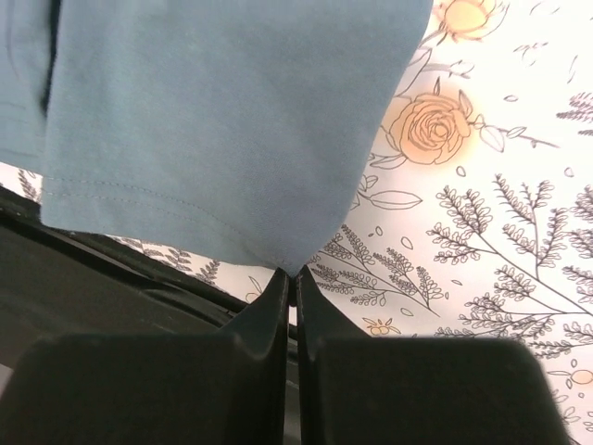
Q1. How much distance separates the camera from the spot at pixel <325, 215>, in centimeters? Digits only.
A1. 15.0

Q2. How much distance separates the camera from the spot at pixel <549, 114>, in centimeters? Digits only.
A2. 12.6

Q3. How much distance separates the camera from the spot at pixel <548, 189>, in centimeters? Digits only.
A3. 13.6

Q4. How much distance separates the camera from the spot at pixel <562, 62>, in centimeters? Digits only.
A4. 11.9

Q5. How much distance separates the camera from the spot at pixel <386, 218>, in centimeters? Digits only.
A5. 15.4

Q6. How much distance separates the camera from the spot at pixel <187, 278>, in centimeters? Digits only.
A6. 19.1

